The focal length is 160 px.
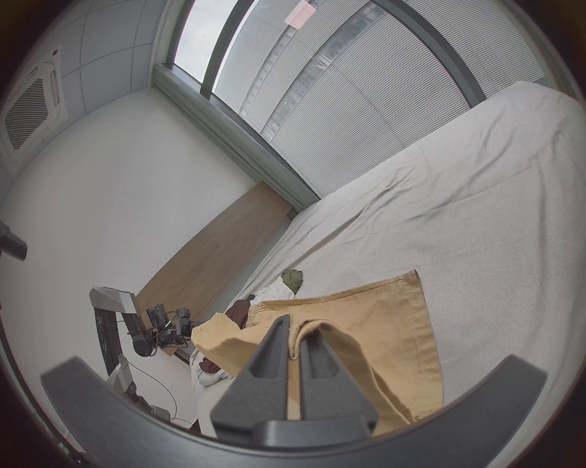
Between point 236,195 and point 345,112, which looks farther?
point 236,195

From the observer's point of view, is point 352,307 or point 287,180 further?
point 287,180

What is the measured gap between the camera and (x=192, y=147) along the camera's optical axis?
3.923ft

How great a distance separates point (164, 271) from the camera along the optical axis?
821 mm

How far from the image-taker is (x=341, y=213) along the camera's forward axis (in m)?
0.716

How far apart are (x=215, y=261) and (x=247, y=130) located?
114.8 centimetres

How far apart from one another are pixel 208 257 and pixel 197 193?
532 millimetres

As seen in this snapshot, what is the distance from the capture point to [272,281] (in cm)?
71.6

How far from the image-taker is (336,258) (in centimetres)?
47.9

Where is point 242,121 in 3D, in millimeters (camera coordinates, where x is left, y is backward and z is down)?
(464, -1240, -1053)

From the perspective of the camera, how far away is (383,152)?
2.931ft

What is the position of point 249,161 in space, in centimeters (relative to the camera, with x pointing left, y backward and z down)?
(38.1, -130.6, -65.0)

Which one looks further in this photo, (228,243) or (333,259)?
(228,243)

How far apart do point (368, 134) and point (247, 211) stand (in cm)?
105.6

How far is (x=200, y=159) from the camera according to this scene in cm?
121.2

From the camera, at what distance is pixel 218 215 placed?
112.7cm

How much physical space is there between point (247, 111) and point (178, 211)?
1.035 metres

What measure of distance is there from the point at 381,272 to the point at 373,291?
4.7 cm

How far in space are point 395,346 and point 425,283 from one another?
0.368ft

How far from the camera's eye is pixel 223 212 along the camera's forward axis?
1.156 m

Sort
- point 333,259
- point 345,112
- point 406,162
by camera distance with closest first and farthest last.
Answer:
point 333,259 < point 406,162 < point 345,112

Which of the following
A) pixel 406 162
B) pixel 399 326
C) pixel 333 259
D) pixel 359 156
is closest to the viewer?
pixel 399 326

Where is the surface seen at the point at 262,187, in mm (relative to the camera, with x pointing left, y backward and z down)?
(270, -1419, -435)
